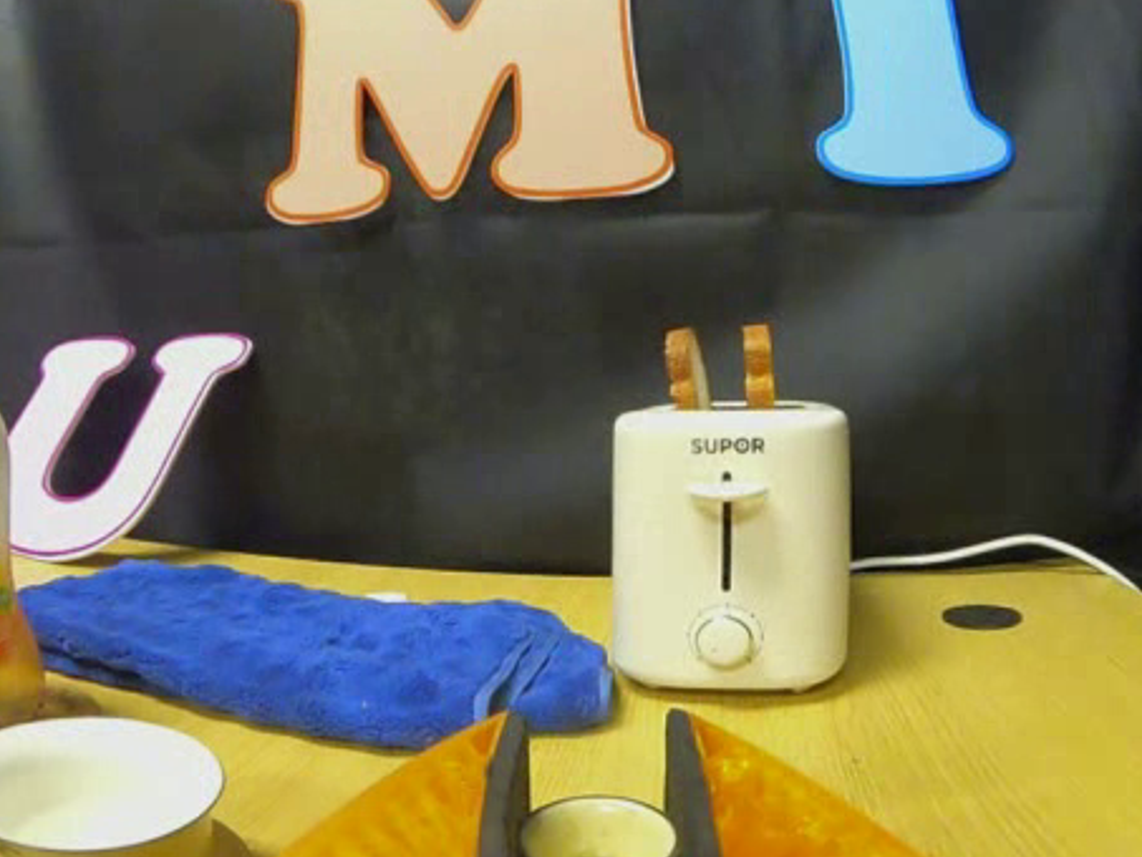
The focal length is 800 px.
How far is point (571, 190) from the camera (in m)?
0.72
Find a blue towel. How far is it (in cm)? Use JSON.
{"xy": [361, 671], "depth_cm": 37.9}
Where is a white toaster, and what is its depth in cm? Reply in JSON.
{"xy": [732, 475], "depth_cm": 41.1}
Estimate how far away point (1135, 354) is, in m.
0.64
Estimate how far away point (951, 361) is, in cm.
66.5
